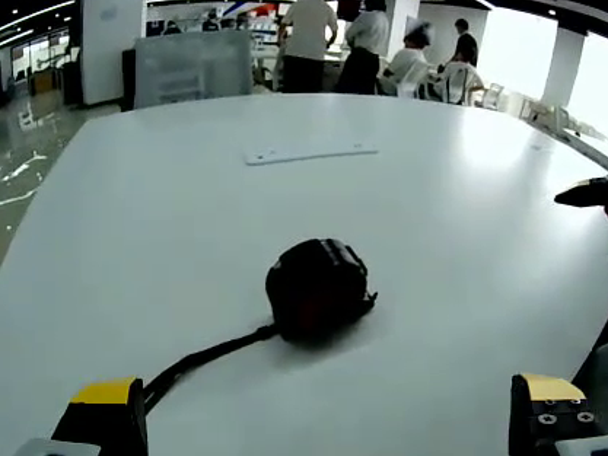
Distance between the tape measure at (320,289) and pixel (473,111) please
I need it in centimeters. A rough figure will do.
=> 140 cm
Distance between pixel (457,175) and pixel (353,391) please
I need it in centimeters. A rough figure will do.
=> 51 cm
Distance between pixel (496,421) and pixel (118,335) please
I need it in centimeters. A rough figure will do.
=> 35 cm
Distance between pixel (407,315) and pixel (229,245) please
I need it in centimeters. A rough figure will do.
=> 22 cm
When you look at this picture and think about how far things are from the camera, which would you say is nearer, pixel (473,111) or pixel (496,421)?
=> pixel (496,421)
